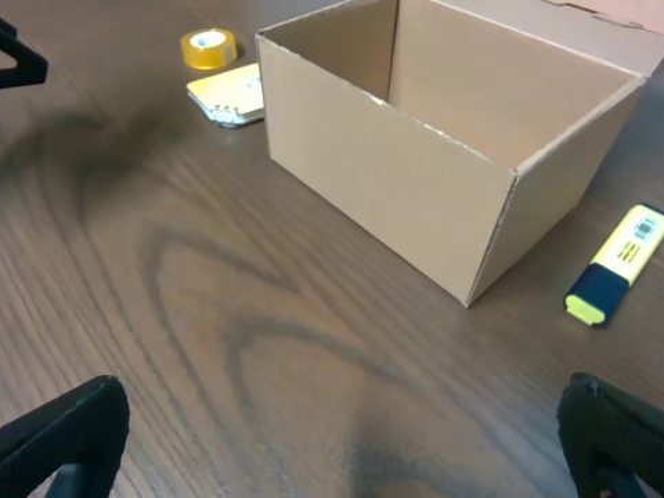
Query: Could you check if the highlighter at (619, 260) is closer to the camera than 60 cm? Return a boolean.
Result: True
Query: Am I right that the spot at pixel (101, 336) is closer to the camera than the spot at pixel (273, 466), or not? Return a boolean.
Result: False
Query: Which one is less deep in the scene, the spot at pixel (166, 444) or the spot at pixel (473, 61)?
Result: spot at pixel (166, 444)
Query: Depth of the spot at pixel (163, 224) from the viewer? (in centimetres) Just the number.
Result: 30.9
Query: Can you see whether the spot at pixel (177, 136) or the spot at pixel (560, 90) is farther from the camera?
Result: spot at pixel (177, 136)
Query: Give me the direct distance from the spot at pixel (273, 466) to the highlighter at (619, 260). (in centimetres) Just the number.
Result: 23.0
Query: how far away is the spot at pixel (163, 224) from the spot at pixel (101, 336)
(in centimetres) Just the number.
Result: 8.8
